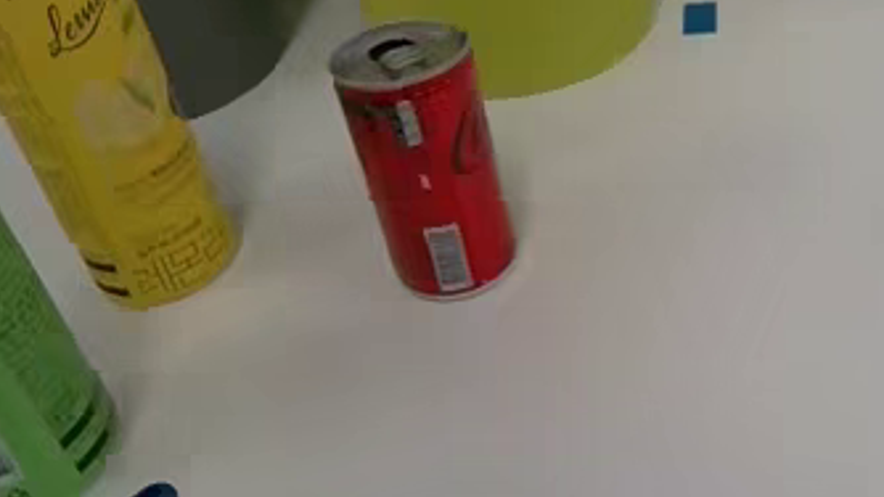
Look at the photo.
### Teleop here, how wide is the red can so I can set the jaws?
Probably around 50 mm.

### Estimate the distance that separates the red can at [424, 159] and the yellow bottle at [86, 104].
Around 133 mm, point to point.

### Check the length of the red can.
It's 111 mm long.

